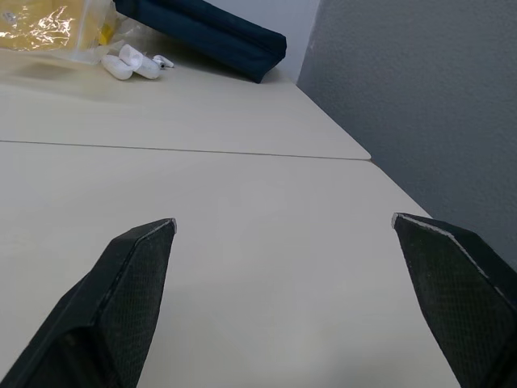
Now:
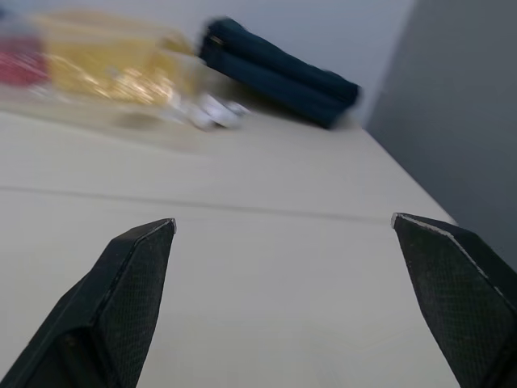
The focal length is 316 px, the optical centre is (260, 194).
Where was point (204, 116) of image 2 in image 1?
[123, 66]
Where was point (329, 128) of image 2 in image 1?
[259, 82]
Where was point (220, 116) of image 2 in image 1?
[140, 66]
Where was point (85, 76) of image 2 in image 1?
out of view
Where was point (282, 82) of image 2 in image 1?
[206, 31]
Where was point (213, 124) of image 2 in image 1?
[133, 74]
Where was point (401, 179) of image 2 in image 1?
[327, 125]
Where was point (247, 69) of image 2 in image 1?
[168, 17]
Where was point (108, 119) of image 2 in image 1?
[7, 67]
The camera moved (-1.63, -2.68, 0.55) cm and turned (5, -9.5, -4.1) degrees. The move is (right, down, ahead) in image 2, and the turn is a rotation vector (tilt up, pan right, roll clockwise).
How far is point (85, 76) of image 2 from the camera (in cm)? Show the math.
Match in image 1: out of view, so can't triangulate
Depth ~ 34.9 cm
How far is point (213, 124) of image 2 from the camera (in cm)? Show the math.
Match in image 1: (133, 74)
Lens distortion: small
Without the rotation = (133, 74) rotated by (-5, 9.5, 4.1) degrees = (200, 103)
Parallax in y = 103 - 124 = -21 px
Pixels from centre = 103 - 194 = -91 px
Depth = (focal length * move down - pixels from centre * move ahead) / parallax = (316 * (-2.68) - (-91) * 0.55) / (-21) = (-846.88 - (-50.05)) / (-21) = -796.83 / (-21) = 37.9 cm
